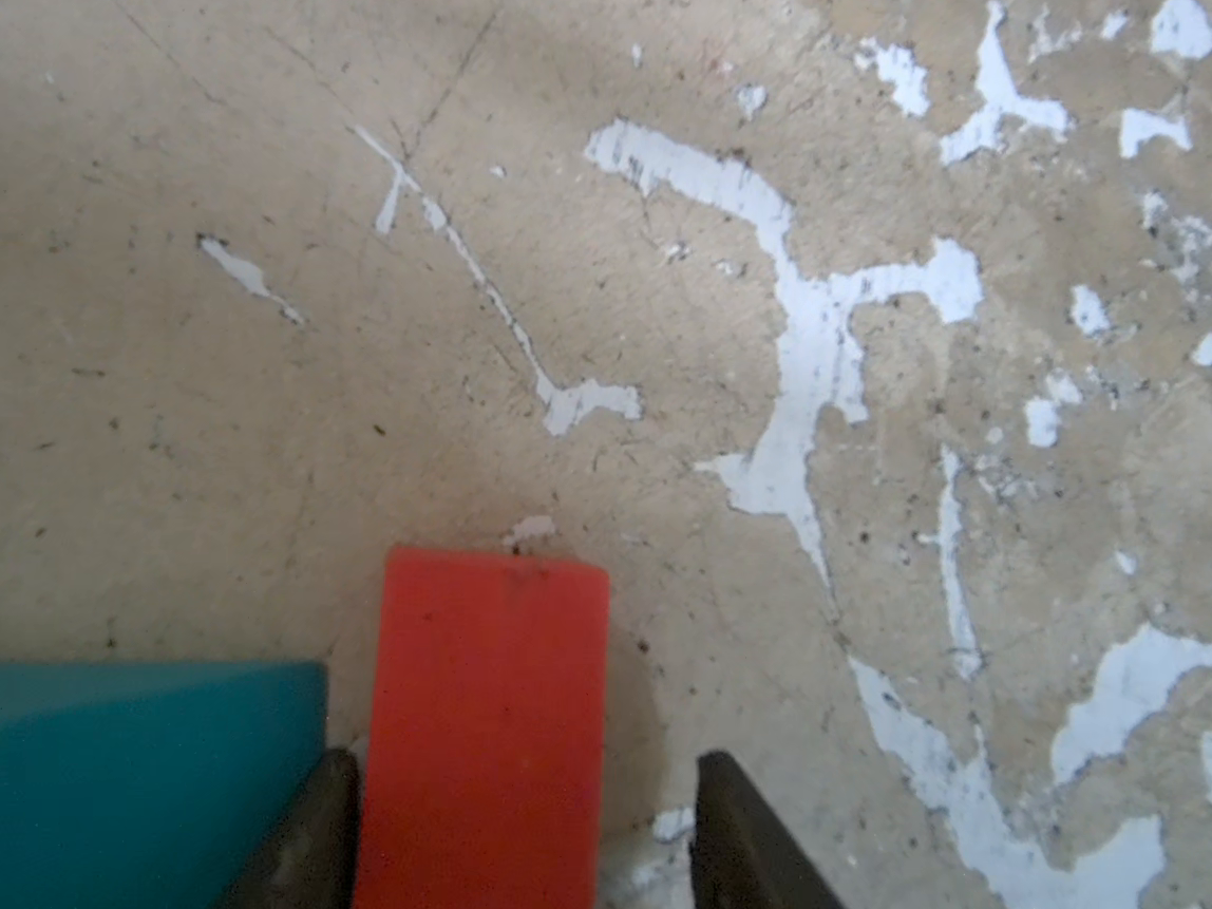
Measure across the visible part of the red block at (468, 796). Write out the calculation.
True size ≈ 2.9 cm
Edges: (364, 790), (601, 805)
Apparent size = sqrt((601 - 364)^2 + (805 - 790)^2) = 237 px
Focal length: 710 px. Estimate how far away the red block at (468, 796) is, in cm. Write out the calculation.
Depth = focal length * true size / apparent size = 710 * 2.9 / 237 = 8.7 cm
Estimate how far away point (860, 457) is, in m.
0.12
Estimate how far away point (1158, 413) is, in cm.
12.7
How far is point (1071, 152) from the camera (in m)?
0.13
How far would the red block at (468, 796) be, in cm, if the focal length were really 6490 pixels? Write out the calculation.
Depth = focal length * true size / apparent size = 6490 * 2.9 / 237 = 79.4 cm
